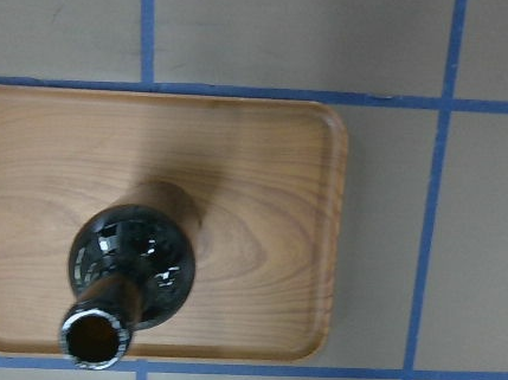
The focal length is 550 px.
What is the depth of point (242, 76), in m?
0.436
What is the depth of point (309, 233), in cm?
46.7
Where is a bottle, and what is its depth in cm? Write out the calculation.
Pixel: (132, 263)
Edge pixels: (69, 268), (192, 283)
Size in the image = √((192 − 69)² + (283 − 268)²) = 124 px
Physical size ≈ 6.9 cm
Depth = focal length × physical size ÷ size in the image = 550 × 6.9 ÷ 124 = 30.6 cm
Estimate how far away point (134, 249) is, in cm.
29.1
